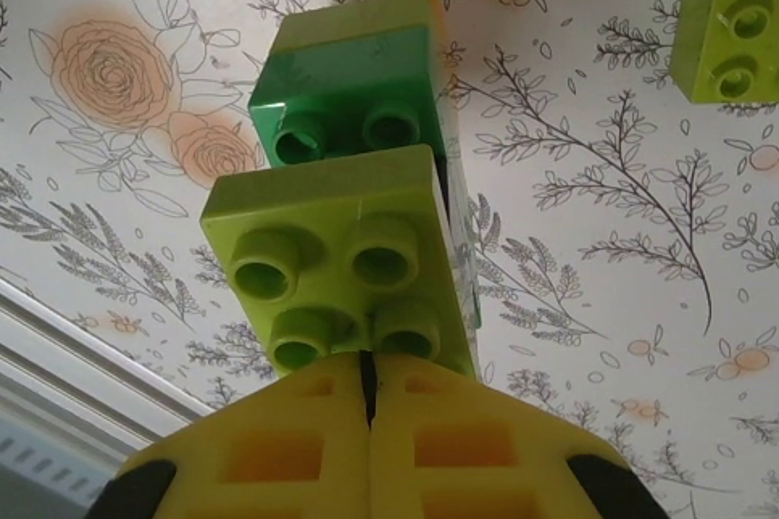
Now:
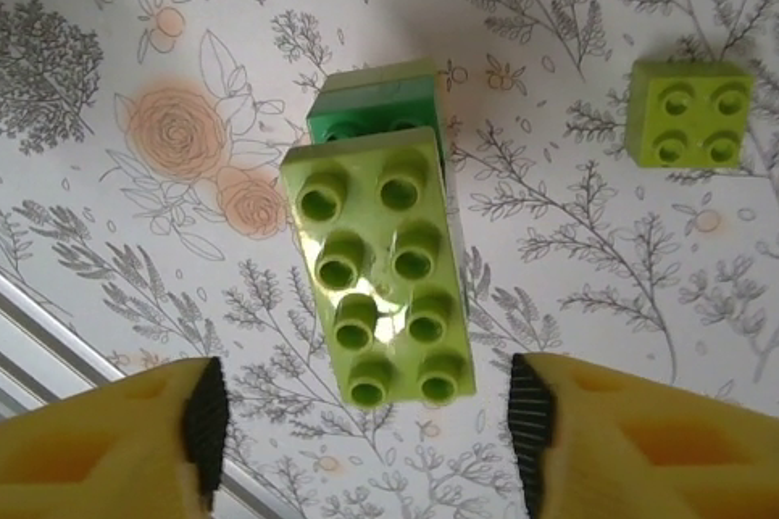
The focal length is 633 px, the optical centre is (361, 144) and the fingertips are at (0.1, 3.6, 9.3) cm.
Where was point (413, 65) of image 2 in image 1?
[400, 0]
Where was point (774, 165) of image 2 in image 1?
out of view
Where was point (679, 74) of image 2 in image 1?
out of view
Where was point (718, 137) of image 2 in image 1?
out of view
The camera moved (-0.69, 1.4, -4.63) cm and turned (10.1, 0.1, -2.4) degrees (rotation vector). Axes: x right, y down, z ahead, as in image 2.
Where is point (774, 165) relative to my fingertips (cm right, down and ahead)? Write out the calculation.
Match in image 1: out of view, so can't triangulate
Estimated depth ≈ 22.3 cm
Right of the camera ≈ 14.8 cm
Down from the camera ≈ 0.7 cm
Offset = (right, down, depth) − fingertips = (14.8, 0.7, 22.3) − (0.1, 3.6, 9.3) = (14.7, -2.9, 13.0) cm
Is that point where the fingertips would close? no
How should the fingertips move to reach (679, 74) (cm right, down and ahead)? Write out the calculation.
Match in image 1: out of view, so can't triangulate
Estimated depth ≈ 19.9 cm
Right of the camera = (x − centre x) × depth ÷ focal length = (679 − 361) × 19.9 ÷ 633 = 10.0 cm
Down from the camera = (y − centre y) × depth ÷ focal length = (74 − 144) × 19.9 ÷ 633 = -2.2 cm
Offset = (right, down, depth) − fingertips = (10.0, -2.2, 19.9) − (0.1, 3.6, 9.3) = (9.9, -5.8, 10.6) cm
Is that point where the fingertips would close? no
